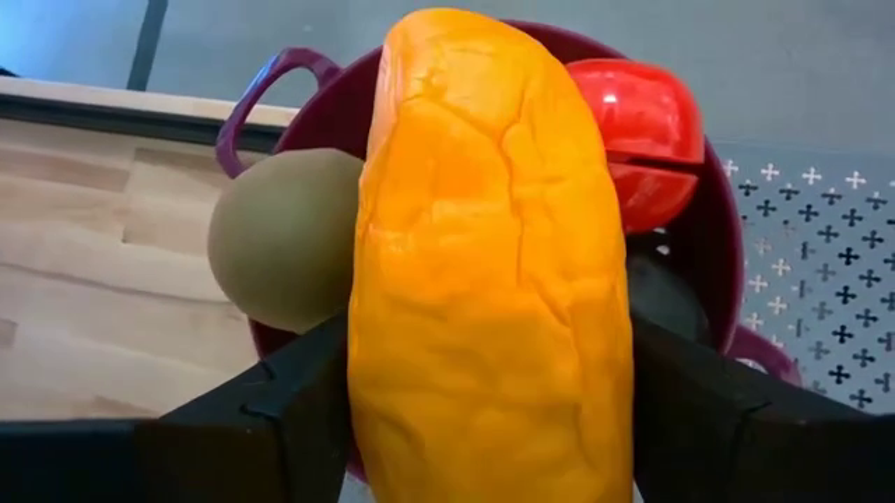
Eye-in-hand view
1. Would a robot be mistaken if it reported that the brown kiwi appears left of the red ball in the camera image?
No
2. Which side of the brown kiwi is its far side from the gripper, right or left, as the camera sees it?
Left
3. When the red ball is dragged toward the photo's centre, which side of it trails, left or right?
Right
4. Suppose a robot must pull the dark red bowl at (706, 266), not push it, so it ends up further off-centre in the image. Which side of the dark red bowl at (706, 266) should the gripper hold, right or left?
Right
